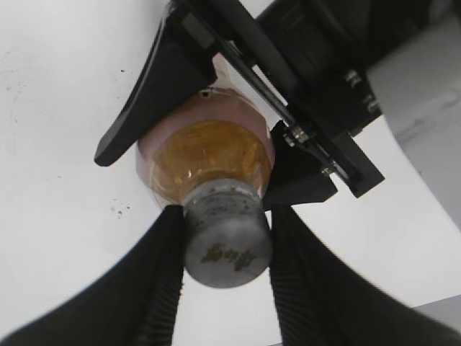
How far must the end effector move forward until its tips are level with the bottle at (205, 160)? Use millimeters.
13 millimeters
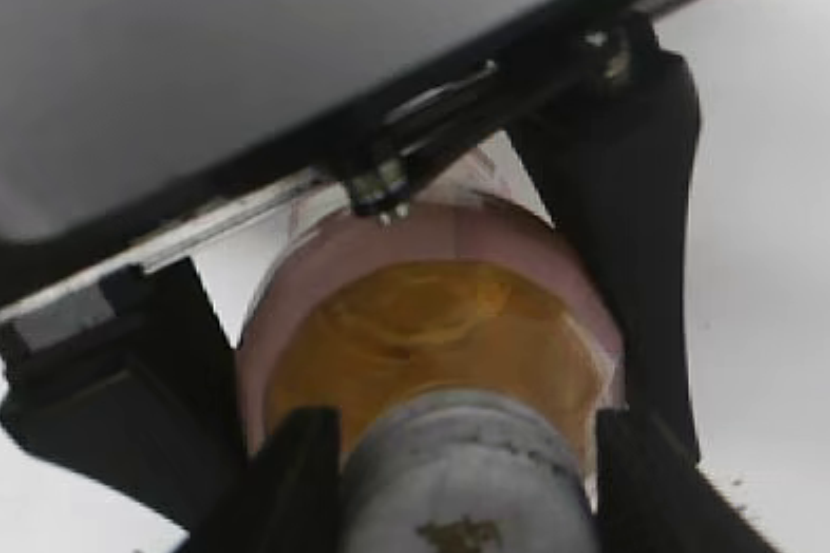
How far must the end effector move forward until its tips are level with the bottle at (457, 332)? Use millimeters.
16 millimeters
